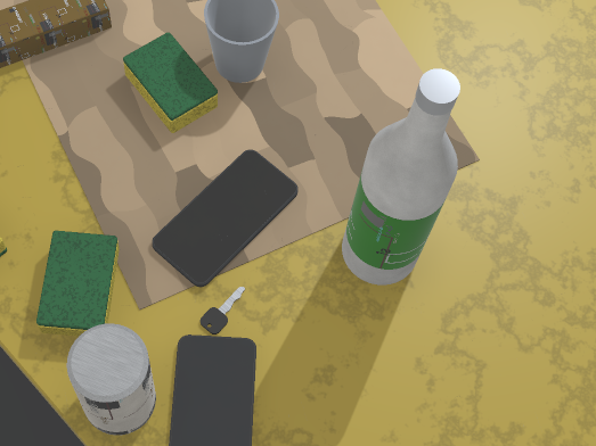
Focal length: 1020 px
The camera sees the bottle at column 403, row 186 at a depth of 82.6 centimetres.
Of the can at column 112, row 378 and the point at column 263, row 41, the more remote from the camera is the point at column 263, row 41.
When the point at column 113, row 413 and the sponge at column 170, row 82 are compared by camera distance, the farther is the sponge at column 170, row 82.
Seen from the camera, the point at column 26, row 18 lies at a depth of 106.0 centimetres.
Looking through the camera, the point at column 358, row 170 is about 105.3 centimetres away.
From the viewpoint of this photo, the point at column 548, row 281 is 101.8 centimetres away.
The 3D distance between the point at column 26, row 18 and the sponge at column 170, row 82 comes to 16.9 centimetres.
The range from the camera to the point at column 592, row 329 is 100.0 centimetres.
